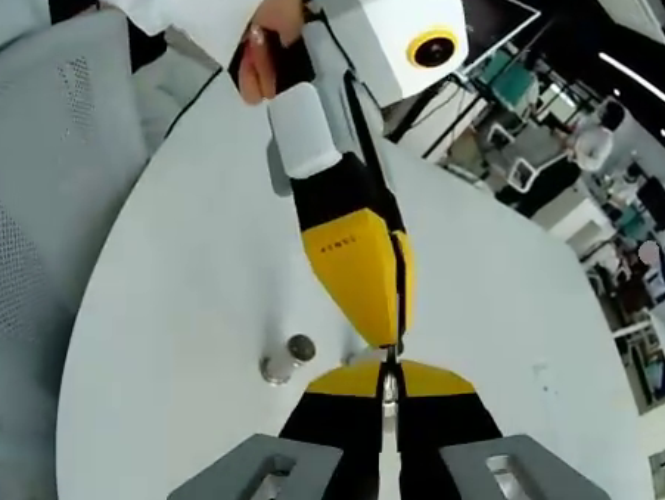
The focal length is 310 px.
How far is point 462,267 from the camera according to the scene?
455 mm

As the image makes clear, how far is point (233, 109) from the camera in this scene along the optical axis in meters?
0.41

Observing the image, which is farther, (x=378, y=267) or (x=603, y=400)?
(x=603, y=400)

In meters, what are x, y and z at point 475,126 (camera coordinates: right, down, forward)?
(1.081, -0.945, 2.086)

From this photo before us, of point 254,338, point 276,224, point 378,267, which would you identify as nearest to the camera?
point 378,267

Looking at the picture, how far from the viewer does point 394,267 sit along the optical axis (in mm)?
110

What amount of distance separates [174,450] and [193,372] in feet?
0.21

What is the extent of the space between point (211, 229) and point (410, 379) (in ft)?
0.81

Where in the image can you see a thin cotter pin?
(388, 369)

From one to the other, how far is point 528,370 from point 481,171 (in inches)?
86.45

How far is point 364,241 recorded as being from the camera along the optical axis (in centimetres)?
10.4

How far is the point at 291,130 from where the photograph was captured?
0.10 metres

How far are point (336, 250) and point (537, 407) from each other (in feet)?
1.46

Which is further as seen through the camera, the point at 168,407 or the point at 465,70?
the point at 465,70

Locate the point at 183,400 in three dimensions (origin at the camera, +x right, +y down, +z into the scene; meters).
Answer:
(-0.111, 0.110, 0.192)

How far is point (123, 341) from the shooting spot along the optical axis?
19.2cm

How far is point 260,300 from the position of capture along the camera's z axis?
0.897ft

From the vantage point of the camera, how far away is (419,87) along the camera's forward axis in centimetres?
15.6
